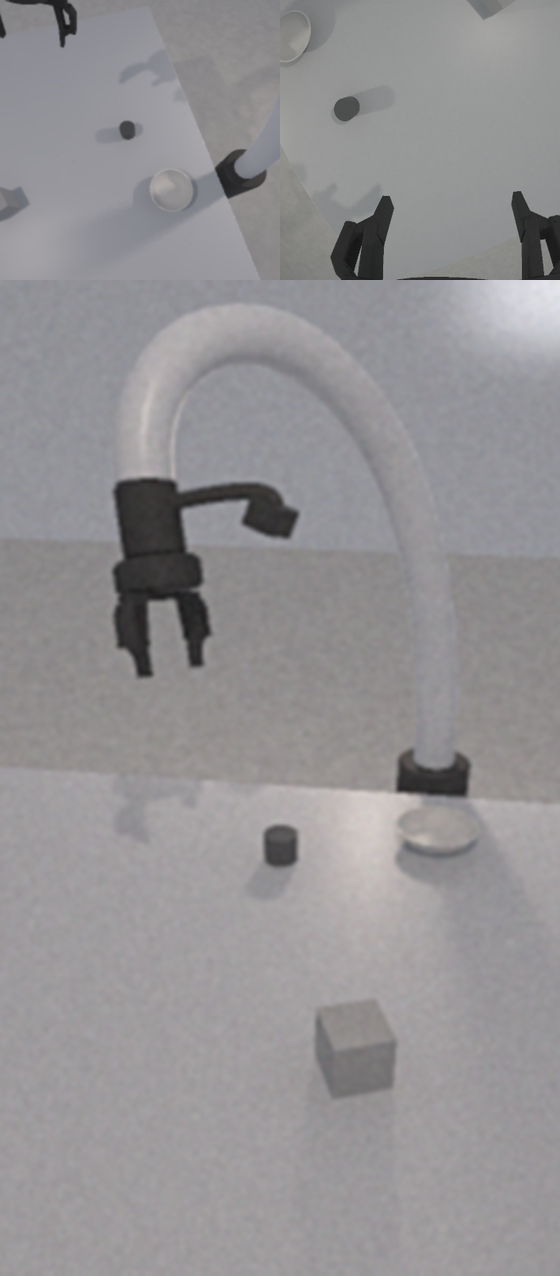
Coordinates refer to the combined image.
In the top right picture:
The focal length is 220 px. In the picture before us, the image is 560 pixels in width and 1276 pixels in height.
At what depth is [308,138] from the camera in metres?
0.368

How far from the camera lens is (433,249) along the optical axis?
44.9 cm

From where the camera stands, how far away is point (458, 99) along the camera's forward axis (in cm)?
35.9

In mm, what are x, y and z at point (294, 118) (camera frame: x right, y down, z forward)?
(-235, -38, 357)

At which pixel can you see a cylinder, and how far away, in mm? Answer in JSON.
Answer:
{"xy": [347, 108], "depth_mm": 326}

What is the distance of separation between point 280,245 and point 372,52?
164.7 centimetres

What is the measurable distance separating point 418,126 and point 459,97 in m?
0.086

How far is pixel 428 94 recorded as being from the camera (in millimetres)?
356

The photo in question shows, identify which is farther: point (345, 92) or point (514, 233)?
point (514, 233)

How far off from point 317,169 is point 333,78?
17.0cm

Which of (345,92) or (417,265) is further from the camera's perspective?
(417,265)

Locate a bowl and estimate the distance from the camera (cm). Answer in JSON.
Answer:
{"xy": [289, 36], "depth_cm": 31.1}

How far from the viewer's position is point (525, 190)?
418mm

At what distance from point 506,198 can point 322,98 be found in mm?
409

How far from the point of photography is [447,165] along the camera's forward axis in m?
0.392

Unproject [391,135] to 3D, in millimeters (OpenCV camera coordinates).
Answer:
(-50, -8, 373)

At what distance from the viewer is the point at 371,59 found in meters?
0.336

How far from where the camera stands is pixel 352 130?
367mm
